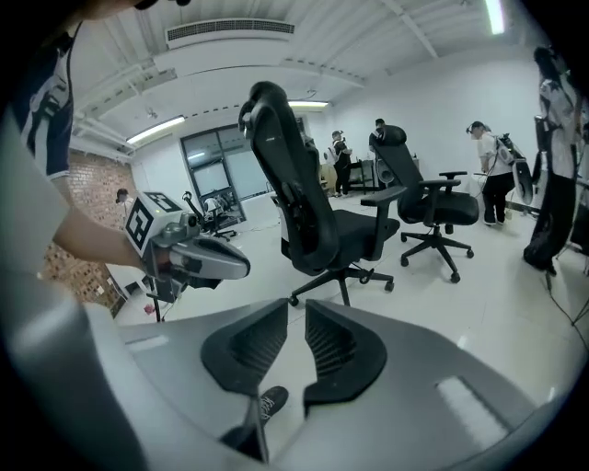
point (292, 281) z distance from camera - 1.1 m.
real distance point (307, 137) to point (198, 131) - 3.4 m.
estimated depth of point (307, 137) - 1.1 m.
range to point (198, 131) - 2.6 m.
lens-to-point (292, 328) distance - 0.7 m.
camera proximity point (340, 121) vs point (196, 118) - Point (196, 118).
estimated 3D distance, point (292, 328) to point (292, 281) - 0.4 m.
